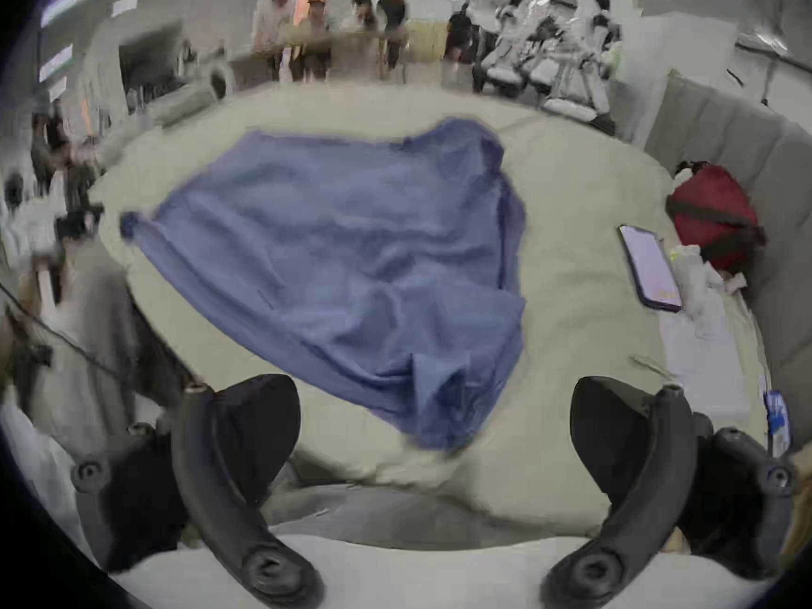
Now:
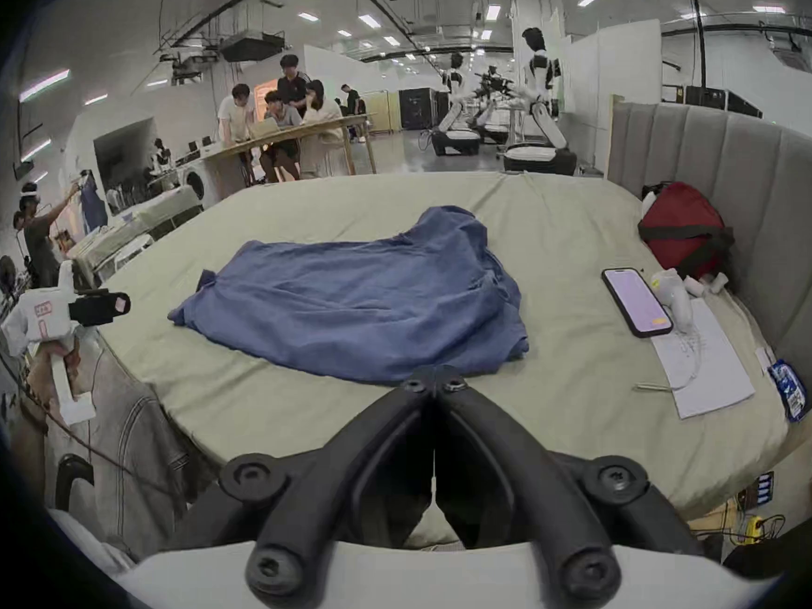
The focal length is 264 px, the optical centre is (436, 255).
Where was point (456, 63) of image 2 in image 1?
[514, 3]
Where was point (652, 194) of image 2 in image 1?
[688, 171]
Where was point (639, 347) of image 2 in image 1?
[642, 315]
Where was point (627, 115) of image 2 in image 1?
[681, 90]
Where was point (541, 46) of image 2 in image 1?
[606, 7]
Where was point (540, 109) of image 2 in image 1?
[591, 68]
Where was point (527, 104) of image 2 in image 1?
[579, 59]
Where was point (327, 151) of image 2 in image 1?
[360, 62]
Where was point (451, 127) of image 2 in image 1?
[494, 64]
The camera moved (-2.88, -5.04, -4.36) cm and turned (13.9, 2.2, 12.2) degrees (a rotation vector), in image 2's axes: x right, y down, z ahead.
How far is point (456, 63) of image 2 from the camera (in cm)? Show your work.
Same point in image 1: (514, 3)
Lens distortion: too large to triangulate
Depth ~ 317.7 cm
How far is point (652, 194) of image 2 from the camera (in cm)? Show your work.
Same point in image 1: (688, 171)
Lens distortion: too large to triangulate
Depth ~ 52.6 cm
